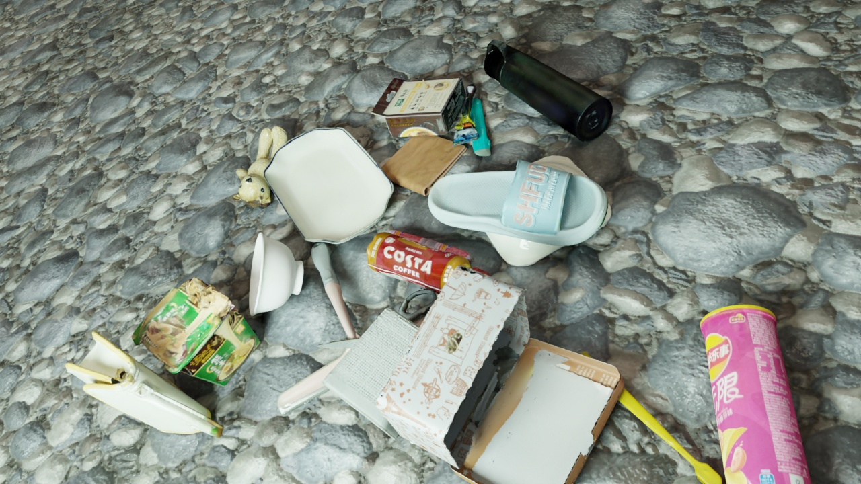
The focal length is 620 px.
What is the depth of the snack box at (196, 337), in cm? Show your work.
Edges: (160, 300), (240, 366)
Real size: about 14.1 cm
Size in the image = sqrt((240 - 160)^2 + (366 - 300)^2) = 104 px
Depth = focal length * real size / size in the image = 620 * 14.1 / 104 = 84.1 cm
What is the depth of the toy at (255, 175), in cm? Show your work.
Edges: (276, 126), (253, 206)
Real size: about 14.3 cm
Size in the image = sqrt((276 - 253)^2 + (206 - 126)^2) = 83 px
Depth = focal length * real size / size in the image = 620 * 14.3 / 83 = 106.8 cm
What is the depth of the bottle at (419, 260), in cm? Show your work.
Edges: (374, 236), (487, 275)
Real size: about 15.8 cm
Size in the image = sqrt((487 - 374)^2 + (275 - 236)^2) = 120 px
Depth = focal length * real size / size in the image = 620 * 15.8 / 120 = 81.6 cm
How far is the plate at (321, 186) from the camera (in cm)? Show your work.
Edges: (292, 139), (365, 231)
Real size: about 18.9 cm
Size in the image = sqrt((365 - 292)^2 + (231 - 139)^2) = 117 px
Depth = focal length * real size / size in the image = 620 * 18.9 / 117 = 100.2 cm
